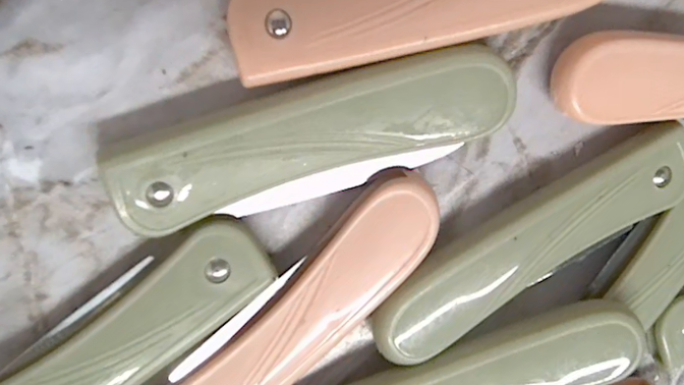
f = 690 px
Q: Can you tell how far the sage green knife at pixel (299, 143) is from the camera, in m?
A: 0.157 metres
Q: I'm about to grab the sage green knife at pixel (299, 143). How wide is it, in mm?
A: 26 millimetres
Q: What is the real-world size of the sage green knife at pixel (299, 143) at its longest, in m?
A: 0.096 metres
